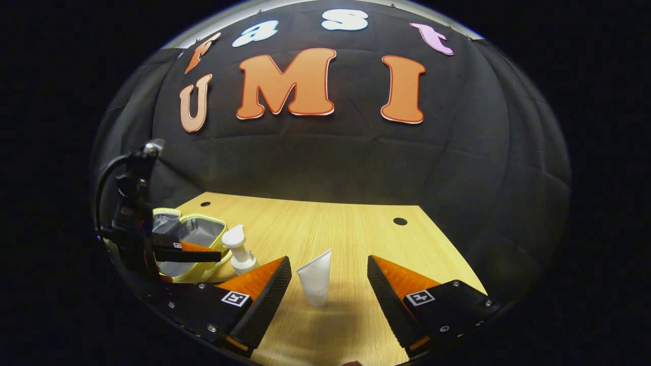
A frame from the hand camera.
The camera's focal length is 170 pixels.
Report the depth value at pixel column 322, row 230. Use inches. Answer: Roughly 19.5 in.
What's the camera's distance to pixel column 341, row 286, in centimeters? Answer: The depth is 29.9 cm.
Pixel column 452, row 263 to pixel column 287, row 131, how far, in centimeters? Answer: 67.1 cm
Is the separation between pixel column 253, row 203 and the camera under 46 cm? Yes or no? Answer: No.
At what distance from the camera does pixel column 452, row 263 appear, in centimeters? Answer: Close to 32.4 cm.
